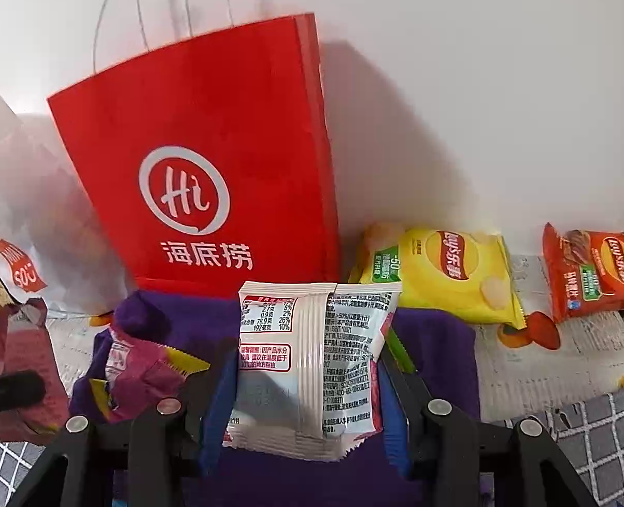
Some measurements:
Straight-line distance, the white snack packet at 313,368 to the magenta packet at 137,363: 0.18 meters.
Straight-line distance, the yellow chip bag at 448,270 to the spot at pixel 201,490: 0.30 meters.
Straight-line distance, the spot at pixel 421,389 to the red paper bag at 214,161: 0.19 meters.
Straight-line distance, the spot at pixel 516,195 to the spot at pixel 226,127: 0.32 meters.
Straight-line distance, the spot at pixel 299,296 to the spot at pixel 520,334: 0.28 meters.
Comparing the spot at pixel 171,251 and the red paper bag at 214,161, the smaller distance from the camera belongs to the red paper bag at 214,161.
